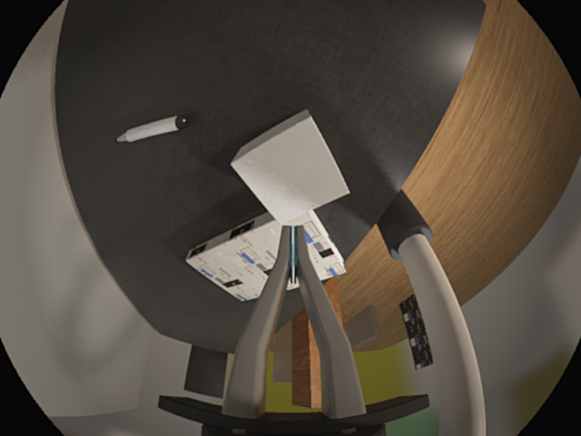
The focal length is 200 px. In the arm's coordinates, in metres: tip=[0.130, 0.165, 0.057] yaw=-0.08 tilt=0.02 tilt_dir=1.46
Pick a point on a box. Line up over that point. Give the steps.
Box: at (290, 168)
Spot straight below the gripper: (292, 171)
Offset right in the image ~ -0.001 m
Offset up in the image ~ 0.003 m
Image right, in the arm's axes = (cos(yaw), sin(yaw)) = (cos(-0.08), sin(-0.08)) = (0.997, -0.080)
Image up, in the arm's axes = (-sin(yaw), cos(yaw)) = (0.080, 0.997)
Move = offset right * image right + offset up * image up = -0.001 * (0.997, -0.080) + 0.003 * (0.080, 0.997) = (-0.001, 0.003) m
Target = tip + move = (0.130, 0.165) + (-0.001, 0.003) = (0.129, 0.168) m
Distance to move = sqrt((-0.001)**2 + 0.003**2) = 0.003 m
Lined up before moving (within 0.02 m)? 0.003 < 0.02, so yes
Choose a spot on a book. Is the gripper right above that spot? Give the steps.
Book: at (256, 252)
Spot straight below the gripper: (292, 171)
Offset right in the image ~ -0.058 m
Offset up in the image ~ -0.145 m
Image right, in the arm's axes = (cos(yaw), sin(yaw)) = (cos(-0.08), sin(-0.08)) = (0.997, -0.080)
Image up, in the arm's axes = (-sin(yaw), cos(yaw)) = (0.080, 0.997)
Move = offset right * image right + offset up * image up = -0.058 * (0.997, -0.080) + (-0.145) * (0.080, 0.997) = (-0.069, -0.140) m
Target = tip + move = (0.130, 0.165) + (-0.069, -0.140) = (0.061, 0.025) m
Distance to move = sqrt((-0.069)**2 + (-0.140)**2) = 0.156 m
Lined up (within 0.02 m)? 0.156 >= 0.02, so no
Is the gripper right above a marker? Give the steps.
Marker: at (156, 128)
Spot straight below the gripper: (292, 171)
Offset right in the image ~ -0.159 m
Offset up in the image ~ 0.053 m
Image right, in the arm's axes = (cos(yaw), sin(yaw)) = (cos(-0.08), sin(-0.08)) = (0.997, -0.080)
Image up, in the arm's axes = (-sin(yaw), cos(yaw)) = (0.080, 0.997)
Move = offset right * image right + offset up * image up = -0.159 * (0.997, -0.080) + 0.053 * (0.080, 0.997) = (-0.154, 0.066) m
Target = tip + move = (0.130, 0.165) + (-0.154, 0.066) = (-0.024, 0.231) m
Distance to move = sqrt((-0.154)**2 + 0.066**2) = 0.168 m
Lined up (within 0.02 m)? 0.168 >= 0.02, so no
